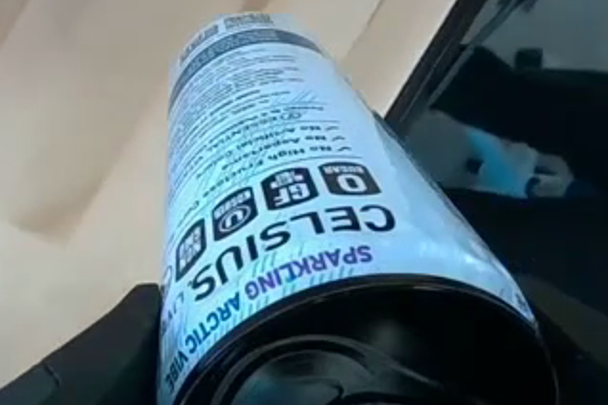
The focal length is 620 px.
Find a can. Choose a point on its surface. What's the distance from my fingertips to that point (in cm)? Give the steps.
Where the fingertips would meet: at (321, 317), depth ≈ 11.0 cm
Can: at (360, 386), depth ≈ 8.3 cm
Forward = object depth - fingertip depth = 8.3 - 11.0 = -2.7 cm
Right of the fingertips ≈ 0.3 cm
Down from the fingertips ≈ 0.5 cm
Distance = √(forward² + right² + down²) = √((-2.7)² + 0.3² + 0.5²) = 2.8 cm
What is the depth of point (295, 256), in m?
0.079
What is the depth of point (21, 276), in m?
0.313
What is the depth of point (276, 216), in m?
0.087
